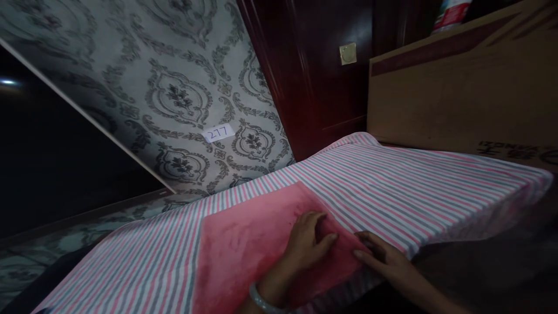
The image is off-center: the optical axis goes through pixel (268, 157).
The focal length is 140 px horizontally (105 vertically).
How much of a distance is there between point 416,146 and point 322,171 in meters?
0.457

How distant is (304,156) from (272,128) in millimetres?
300

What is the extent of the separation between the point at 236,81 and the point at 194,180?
0.602m

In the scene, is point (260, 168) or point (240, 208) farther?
point (260, 168)

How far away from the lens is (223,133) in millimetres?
624

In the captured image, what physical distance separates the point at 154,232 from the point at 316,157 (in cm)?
84.6

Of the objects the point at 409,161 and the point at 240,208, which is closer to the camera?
the point at 240,208

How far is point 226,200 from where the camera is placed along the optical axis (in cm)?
62.7

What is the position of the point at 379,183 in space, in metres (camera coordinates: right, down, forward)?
(0.387, 0.120, 0.488)

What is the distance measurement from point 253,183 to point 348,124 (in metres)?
0.789

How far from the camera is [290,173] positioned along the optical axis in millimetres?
689

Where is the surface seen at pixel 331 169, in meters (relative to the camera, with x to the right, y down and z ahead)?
(0.281, 0.075, 0.631)

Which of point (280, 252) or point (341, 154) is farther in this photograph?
point (341, 154)

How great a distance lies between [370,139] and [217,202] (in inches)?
36.43

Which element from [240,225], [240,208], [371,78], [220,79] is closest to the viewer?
[240,225]

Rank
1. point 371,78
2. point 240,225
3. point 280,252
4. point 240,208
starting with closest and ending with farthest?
point 280,252, point 240,225, point 240,208, point 371,78

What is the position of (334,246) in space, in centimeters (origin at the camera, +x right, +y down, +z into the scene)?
(12.7, 22.7, 27.3)

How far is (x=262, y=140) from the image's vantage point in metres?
0.700

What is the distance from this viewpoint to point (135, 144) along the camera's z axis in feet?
1.861

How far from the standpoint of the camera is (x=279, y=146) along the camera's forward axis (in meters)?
0.748

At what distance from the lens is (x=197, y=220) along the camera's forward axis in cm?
55.4

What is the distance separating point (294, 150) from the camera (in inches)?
31.17

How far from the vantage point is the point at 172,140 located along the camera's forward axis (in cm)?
58.4
